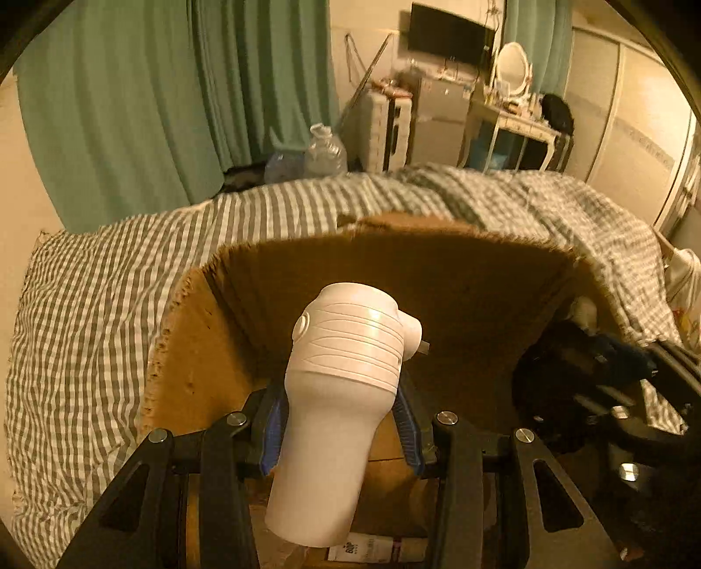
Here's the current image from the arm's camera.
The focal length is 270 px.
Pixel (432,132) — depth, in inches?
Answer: 58.6 in
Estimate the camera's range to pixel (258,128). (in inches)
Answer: 63.5 in
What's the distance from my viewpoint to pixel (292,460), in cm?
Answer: 8.0 cm
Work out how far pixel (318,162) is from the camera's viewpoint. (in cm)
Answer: 136.2 cm
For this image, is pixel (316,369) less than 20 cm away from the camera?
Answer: Yes
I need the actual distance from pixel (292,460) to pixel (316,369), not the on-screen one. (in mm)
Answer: 35 mm
